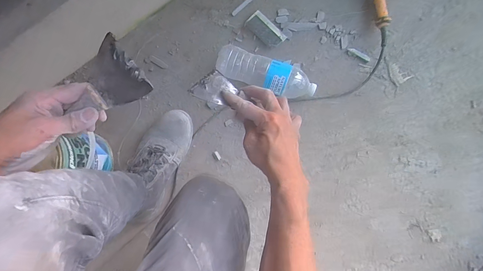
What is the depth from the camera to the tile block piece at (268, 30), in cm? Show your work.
Opposite edges: (250, 16), (280, 43)
Actual size across the line of sight ≈ 10.8 cm
Size in the image = √((280 − 250)² + (43 − 16)²) = 40 px
Focal length ≈ 260 px
Distance = focal length × actual size / size in the image = 260 × 10.8 / 40 = 70.2 cm
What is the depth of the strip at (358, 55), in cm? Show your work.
Opposite edges: (346, 49), (370, 60)
Actual size across the line of sight ≈ 7.0 cm
Size in the image = √((370 − 346)² + (60 − 49)²) = 26 px
Distance = focal length × actual size / size in the image = 260 × 7.0 / 26 = 70.0 cm
